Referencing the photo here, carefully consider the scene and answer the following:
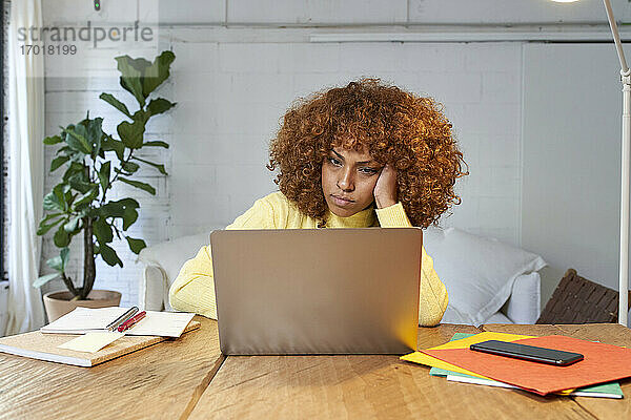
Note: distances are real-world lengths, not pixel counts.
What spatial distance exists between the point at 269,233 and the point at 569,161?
317 centimetres

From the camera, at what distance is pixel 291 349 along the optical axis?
1345 mm

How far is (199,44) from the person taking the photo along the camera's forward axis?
4.12 m

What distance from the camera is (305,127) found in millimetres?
1995

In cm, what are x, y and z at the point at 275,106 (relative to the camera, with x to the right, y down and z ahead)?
(-24, -61, 411)

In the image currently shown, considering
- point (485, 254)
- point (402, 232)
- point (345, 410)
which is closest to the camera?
point (345, 410)

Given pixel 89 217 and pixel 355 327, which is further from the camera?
pixel 89 217

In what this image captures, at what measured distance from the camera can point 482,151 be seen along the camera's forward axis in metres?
4.07

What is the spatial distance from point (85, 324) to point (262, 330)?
0.44m

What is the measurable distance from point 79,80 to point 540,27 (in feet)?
8.98

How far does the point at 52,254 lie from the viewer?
14.0ft

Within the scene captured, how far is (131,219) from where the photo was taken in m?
3.78

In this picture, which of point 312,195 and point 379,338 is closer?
point 379,338

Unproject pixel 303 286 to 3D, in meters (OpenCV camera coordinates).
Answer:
(-0.02, 0.14, 1.30)

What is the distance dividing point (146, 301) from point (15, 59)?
170 cm

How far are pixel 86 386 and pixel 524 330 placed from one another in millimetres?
1021

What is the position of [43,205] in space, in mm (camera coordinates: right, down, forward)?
(-1542, -27, 3961)

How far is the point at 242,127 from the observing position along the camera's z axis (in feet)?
13.5

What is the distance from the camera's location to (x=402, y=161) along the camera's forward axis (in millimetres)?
1941

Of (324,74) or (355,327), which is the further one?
(324,74)

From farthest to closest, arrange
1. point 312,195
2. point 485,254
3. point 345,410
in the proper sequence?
point 485,254, point 312,195, point 345,410

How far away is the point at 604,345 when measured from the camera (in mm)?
1394

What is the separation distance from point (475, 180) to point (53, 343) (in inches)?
121
